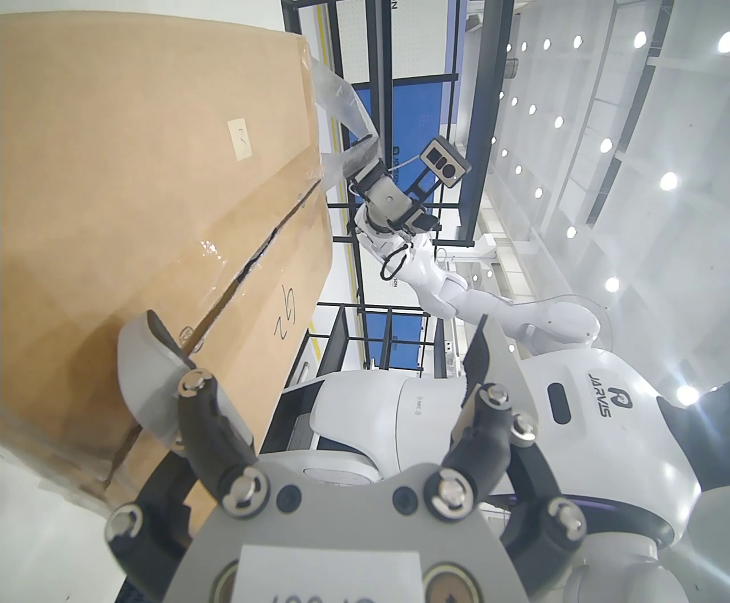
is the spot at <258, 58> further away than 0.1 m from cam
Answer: Yes.
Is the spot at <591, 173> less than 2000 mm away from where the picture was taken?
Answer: No.
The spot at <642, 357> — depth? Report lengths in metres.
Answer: 3.193
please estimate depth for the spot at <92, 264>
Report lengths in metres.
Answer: 0.080
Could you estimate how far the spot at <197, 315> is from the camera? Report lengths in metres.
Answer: 0.129
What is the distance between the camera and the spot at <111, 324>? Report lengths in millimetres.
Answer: 87
